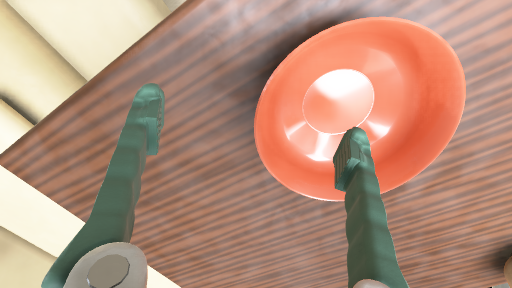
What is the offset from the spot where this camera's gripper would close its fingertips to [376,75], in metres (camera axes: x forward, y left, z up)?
(0.077, -0.125, 0.057)

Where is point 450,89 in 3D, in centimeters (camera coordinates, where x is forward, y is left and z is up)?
(21.2, -16.8, 4.7)

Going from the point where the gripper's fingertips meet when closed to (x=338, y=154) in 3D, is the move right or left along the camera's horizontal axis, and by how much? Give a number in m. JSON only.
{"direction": "right", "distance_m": 0.060}

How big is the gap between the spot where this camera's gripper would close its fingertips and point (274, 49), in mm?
114

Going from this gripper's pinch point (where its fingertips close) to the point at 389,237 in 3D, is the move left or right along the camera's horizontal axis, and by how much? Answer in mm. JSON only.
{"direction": "right", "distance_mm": 54}

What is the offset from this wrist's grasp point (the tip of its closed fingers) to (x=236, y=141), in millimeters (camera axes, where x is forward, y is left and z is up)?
(136, 24, -10)

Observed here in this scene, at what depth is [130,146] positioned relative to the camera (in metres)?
0.111

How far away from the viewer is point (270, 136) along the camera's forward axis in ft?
0.865

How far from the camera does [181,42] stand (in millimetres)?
250

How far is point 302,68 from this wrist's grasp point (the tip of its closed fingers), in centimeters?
10.3

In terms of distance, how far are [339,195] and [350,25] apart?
0.175 m

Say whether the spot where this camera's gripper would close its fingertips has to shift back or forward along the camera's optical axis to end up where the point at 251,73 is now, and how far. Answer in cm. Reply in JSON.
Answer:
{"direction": "forward", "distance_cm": 8.9}

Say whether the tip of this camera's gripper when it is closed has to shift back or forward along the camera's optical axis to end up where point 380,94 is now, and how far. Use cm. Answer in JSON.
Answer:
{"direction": "forward", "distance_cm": 8.8}

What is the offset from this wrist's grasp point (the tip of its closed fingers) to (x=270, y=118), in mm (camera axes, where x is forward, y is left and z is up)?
(84, -16, 14)

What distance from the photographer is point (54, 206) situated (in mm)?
774

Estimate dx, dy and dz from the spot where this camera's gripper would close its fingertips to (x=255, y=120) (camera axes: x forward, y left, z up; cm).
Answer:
(4.6, 0.0, 0.8)

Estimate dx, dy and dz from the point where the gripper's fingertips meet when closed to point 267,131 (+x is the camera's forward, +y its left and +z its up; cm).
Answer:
(8.0, -1.3, 0.0)

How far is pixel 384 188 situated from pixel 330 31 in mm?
177

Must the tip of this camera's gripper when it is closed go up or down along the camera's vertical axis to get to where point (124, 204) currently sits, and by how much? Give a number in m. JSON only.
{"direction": "down", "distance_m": 0.034}

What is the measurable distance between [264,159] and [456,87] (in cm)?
17.6
